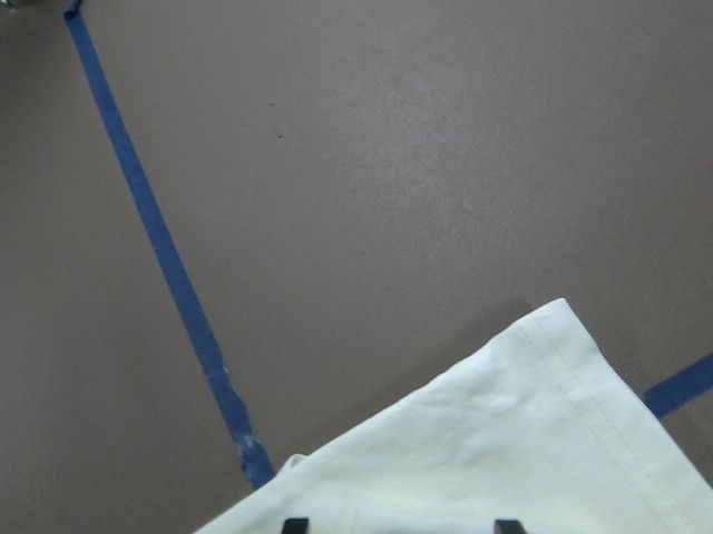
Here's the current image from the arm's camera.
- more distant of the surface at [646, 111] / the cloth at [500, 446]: the surface at [646, 111]
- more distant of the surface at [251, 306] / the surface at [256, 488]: the surface at [251, 306]
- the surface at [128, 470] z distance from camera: 208 mm
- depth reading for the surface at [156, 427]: 212 mm
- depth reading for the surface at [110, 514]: 202 mm
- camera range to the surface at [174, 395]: 216 mm
